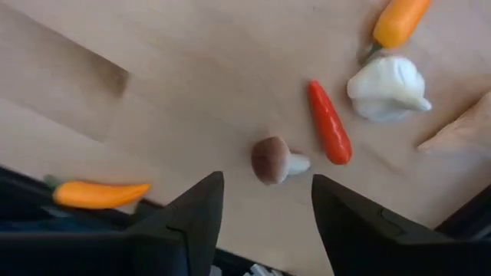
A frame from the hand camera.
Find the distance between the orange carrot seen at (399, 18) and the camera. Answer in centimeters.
12
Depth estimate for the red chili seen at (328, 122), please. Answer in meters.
0.14
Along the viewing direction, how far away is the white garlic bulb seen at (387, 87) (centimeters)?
12
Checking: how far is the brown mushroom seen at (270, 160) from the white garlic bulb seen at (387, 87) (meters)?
0.07
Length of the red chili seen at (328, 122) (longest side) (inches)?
2
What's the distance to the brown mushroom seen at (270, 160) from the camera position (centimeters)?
13
